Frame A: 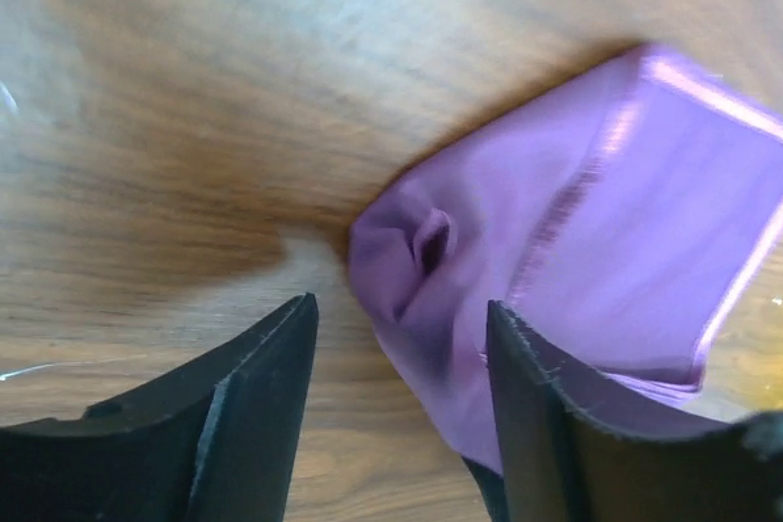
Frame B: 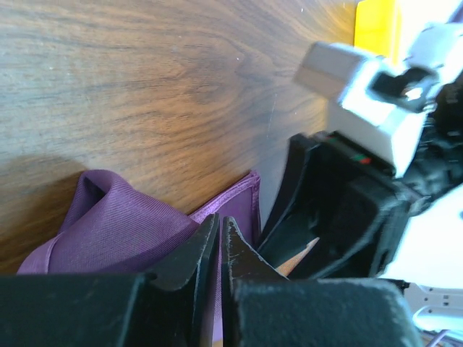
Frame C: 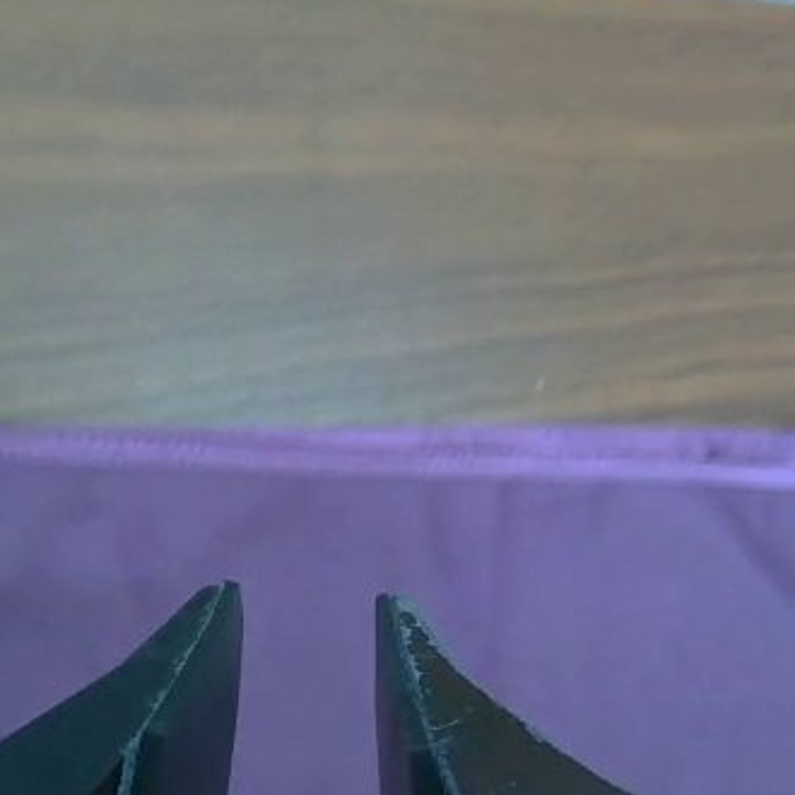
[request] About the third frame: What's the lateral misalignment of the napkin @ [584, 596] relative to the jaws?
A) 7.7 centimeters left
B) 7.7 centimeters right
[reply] B
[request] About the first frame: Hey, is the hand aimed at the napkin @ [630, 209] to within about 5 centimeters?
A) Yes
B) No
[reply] B
